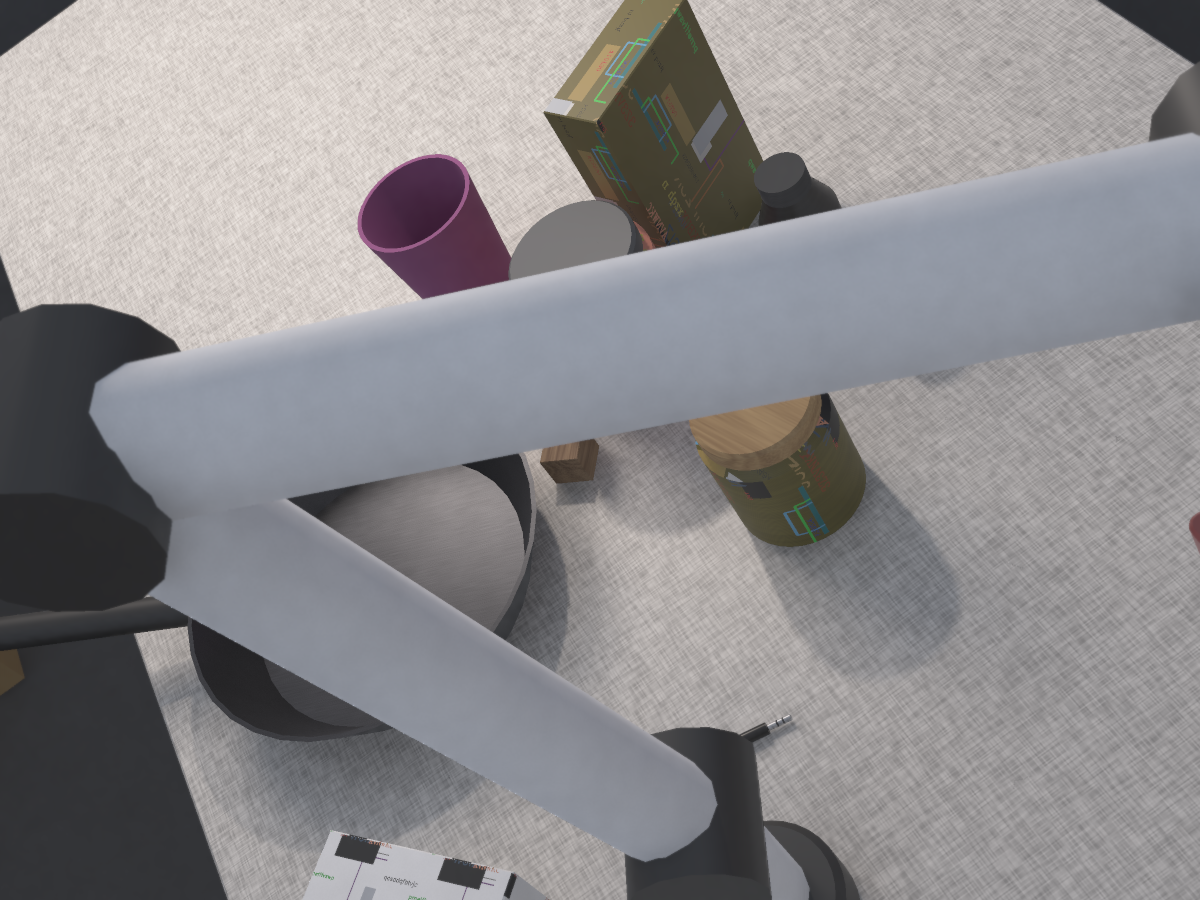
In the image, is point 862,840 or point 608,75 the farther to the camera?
point 608,75

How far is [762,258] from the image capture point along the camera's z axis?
0.40m

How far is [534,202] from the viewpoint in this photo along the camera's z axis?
3.763 feet

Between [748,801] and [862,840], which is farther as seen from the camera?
[862,840]

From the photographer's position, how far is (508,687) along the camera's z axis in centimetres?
56.6

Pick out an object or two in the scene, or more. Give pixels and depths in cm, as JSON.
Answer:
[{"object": "block", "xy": [571, 461], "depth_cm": 97.0}, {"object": "cup", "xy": [422, 213], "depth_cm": 106.9}]

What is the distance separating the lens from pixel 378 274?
1.17m

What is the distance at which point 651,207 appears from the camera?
963mm

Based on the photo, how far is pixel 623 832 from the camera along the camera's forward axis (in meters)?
0.63

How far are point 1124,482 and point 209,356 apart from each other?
0.56 metres

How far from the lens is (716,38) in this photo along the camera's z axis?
3.822 ft

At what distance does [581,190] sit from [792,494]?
0.37m

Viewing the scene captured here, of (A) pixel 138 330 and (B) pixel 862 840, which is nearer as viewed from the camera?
(A) pixel 138 330

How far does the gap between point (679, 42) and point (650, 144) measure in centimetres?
6.1

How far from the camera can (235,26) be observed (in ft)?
4.71

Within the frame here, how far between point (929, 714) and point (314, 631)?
16.20 inches

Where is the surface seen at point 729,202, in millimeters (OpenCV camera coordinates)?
(83, -158, 1023)

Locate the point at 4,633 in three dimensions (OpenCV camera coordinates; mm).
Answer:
(-381, 117, 1023)
